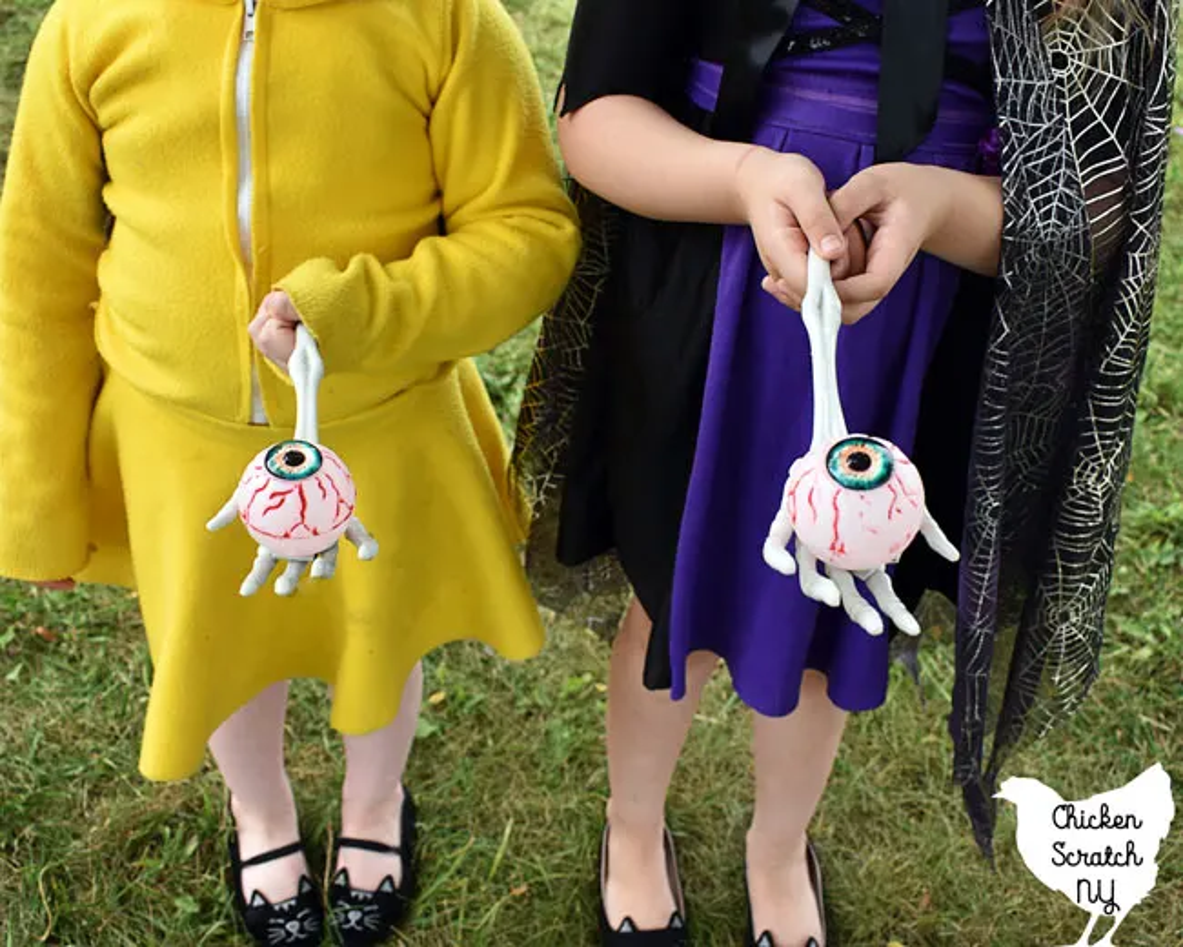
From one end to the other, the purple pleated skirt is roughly 1.5 ft.
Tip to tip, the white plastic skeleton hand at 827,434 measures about 0.7 ft.
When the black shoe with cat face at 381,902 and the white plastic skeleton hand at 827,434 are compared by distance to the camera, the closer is the white plastic skeleton hand.
